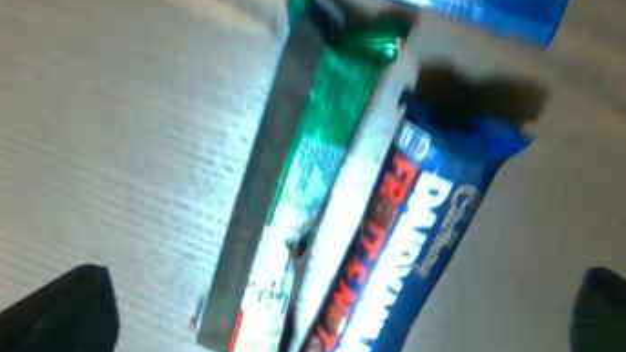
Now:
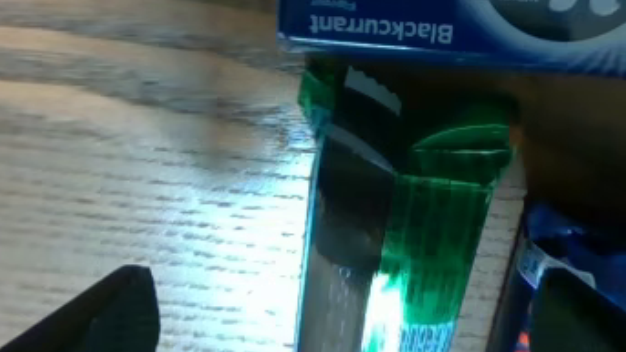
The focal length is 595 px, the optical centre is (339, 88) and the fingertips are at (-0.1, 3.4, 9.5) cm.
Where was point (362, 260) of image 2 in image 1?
[298, 98]
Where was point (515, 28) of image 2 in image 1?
out of view
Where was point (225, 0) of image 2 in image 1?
out of view
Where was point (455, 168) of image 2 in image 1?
[363, 56]
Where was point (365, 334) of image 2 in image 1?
[291, 145]
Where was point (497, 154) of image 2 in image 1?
[388, 54]
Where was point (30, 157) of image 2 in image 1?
[122, 9]
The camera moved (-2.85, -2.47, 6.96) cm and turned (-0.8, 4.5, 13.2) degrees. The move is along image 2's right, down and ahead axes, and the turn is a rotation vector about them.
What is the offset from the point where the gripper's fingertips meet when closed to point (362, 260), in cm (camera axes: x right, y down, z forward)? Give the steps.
In image 1: (298, 98)
Lens distortion: small
Corrected for the turn = (298, 98) rotated by (0.8, -4.5, -13.2) degrees = (254, 104)
Shift in y = 104 − 260 = -156 px
Pixels from centre = 104 − 88 = 16 px
Depth = (focal length × move down − pixels from centre × move ahead) ÷ shift = (595 × (-2.47) − 16 × 6.96) ÷ (-156) = (-1469.65 − 111.36) ÷ (-156) = -1581.01 ÷ (-156) = 10.1 cm
Right of the camera = (x − centre x) × depth ÷ focal length = (362 − 339) × 10.1 ÷ 595 = 0.4 cm
Down from the camera = (y − centre y) × depth ÷ focal length = (260 − 88) × 10.1 ÷ 595 = 2.9 cm
Offset = (right, down, depth) − fingertips = (0.4, 2.9, 10.1) − (-0.1, 3.4, 9.5) = (0.5, -0.5, 0.6) cm
Would closing now pinch that exact spot? maybe
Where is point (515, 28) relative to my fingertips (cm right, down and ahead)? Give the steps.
In image 1: out of view, so can't triangulate
Depth by eye ≈ 8.4 cm
Right of the camera = (x − centre x) × depth ÷ focal length = (515 − 339) × 8.4 ÷ 595 = 2.5 cm
Down from the camera = (y − centre y) × depth ÷ focal length = (28 − 88) × 8.4 ÷ 595 = -0.8 cm
Offset = (right, down, depth) − fingertips = (2.5, -0.8, 8.4) − (-0.1, 3.4, 9.5) = (2.6, -4.2, -1.1) cm
Would closing now pinch that exact spot? no
